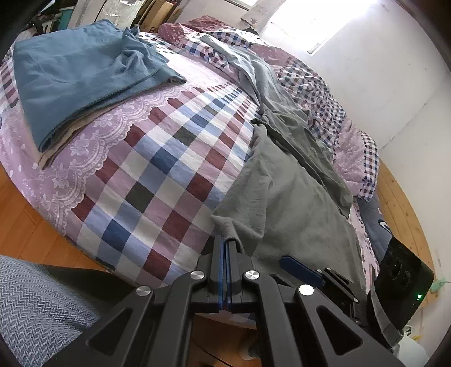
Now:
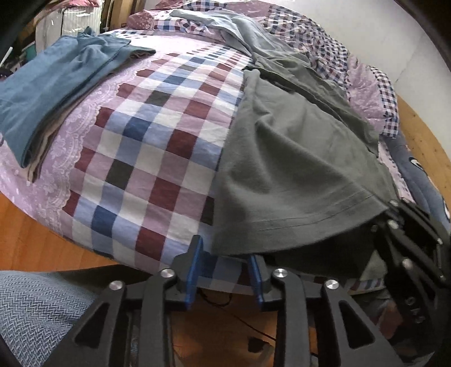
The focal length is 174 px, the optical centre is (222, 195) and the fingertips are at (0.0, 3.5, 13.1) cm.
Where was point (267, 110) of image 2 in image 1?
[268, 173]
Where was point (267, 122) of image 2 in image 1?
[268, 185]
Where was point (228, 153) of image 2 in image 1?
[230, 201]
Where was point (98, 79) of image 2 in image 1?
[134, 92]
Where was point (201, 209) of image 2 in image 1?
[203, 244]
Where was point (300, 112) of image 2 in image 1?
[291, 177]
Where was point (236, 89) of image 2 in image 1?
[246, 145]
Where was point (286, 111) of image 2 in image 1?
[282, 174]
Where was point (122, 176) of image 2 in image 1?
[142, 200]
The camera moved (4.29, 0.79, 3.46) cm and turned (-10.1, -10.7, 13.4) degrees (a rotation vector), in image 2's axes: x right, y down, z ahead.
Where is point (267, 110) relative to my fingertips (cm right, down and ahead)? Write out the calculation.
Same point in image 1: (268, 173)
Lens distortion: too large to triangulate
Depth ≈ 19.3 cm
Right of the camera ≈ 5.7 cm
Down from the camera ≈ -10.6 cm
Offset = (right, down, depth) - fingertips = (5.7, -10.6, 19.3) - (0.0, 3.5, 13.1) = (5.7, -14.1, 6.2) cm
Is that point where the fingertips would close? no
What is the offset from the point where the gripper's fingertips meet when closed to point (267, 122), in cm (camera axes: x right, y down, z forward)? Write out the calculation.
Same point in image 1: (268, 185)
Lens distortion: too large to triangulate
Depth ≈ 17.1 cm
Right of the camera ≈ 4.9 cm
Down from the camera ≈ -7.9 cm
Offset = (right, down, depth) - fingertips = (4.9, -7.9, 17.1) - (0.0, 3.5, 13.1) = (4.9, -11.4, 4.0) cm
Is that point where the fingertips would close? no
